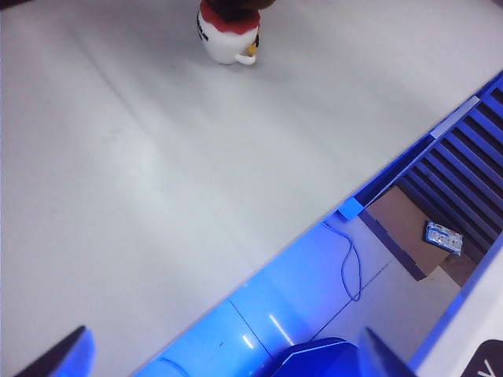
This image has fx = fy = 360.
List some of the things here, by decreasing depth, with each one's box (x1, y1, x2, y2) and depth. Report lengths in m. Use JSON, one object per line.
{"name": "cardboard box", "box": [360, 186, 450, 280], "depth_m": 1.152}
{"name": "blue and white packet", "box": [424, 221, 463, 256], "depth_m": 1.125}
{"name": "white and red figurine", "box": [197, 0, 275, 65], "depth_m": 0.296}

